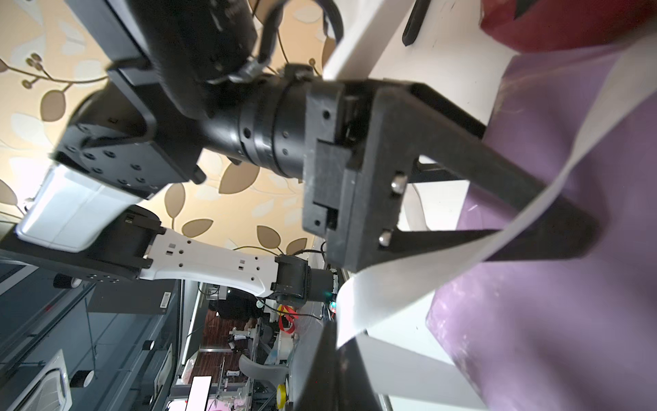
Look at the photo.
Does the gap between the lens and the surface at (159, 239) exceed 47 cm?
no

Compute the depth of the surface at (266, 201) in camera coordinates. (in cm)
Looks like 77.9 cm.

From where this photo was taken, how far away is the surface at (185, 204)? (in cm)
Roughly 73.1 cm.

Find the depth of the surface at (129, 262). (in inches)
Roughly 12.6 in.

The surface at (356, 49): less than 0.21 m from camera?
yes

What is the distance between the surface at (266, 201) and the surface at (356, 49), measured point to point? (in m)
Around 0.717 m, point to point.

